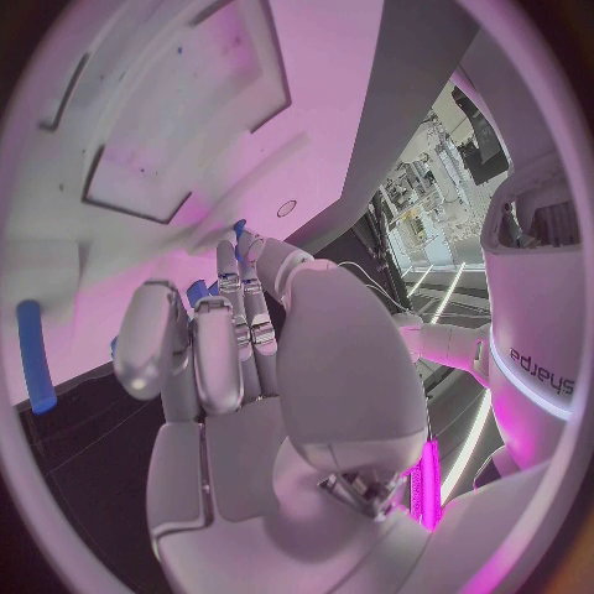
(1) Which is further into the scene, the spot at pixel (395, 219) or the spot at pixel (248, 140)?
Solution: the spot at pixel (395, 219)
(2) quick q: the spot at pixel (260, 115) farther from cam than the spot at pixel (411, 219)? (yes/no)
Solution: no
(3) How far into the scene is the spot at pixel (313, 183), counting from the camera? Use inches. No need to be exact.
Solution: 6 inches
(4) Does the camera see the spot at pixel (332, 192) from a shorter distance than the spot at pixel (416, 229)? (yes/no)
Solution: yes
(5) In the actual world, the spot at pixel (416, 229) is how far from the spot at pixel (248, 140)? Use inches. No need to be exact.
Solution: 159 inches
